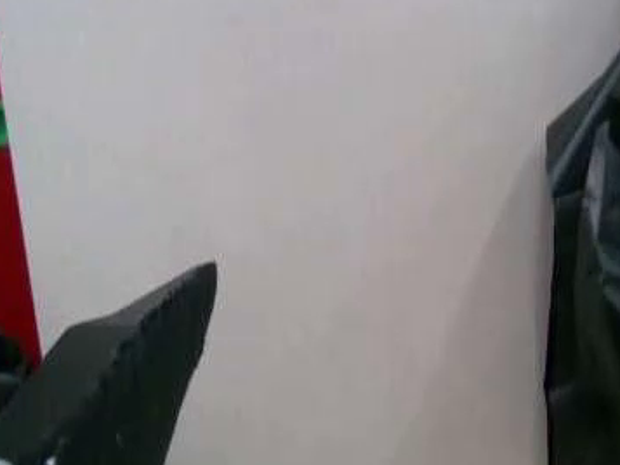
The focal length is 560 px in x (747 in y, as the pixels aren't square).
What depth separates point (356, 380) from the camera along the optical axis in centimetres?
50.5

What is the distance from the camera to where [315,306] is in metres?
0.506

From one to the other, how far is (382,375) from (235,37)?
9.99 inches

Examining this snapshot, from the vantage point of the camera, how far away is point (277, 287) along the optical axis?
510mm

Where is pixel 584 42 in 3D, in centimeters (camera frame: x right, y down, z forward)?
(22.7, -11.8, 44.4)

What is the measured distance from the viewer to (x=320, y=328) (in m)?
0.507

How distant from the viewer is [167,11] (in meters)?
0.502

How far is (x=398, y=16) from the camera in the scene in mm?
470

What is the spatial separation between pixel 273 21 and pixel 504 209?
0.750ft

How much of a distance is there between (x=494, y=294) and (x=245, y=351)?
0.745 ft

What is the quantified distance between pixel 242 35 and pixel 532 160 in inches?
10.14

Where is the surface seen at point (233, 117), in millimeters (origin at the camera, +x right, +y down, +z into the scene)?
(-62, -73, 502)

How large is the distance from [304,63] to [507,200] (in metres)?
0.194

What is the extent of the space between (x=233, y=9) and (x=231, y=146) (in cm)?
8.5

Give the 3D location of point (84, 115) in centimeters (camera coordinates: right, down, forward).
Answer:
(-19.2, -7.5, 52.5)

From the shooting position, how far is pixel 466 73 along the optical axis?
46.4 cm

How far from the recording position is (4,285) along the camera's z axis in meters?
0.678

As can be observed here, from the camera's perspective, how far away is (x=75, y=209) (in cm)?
53.6
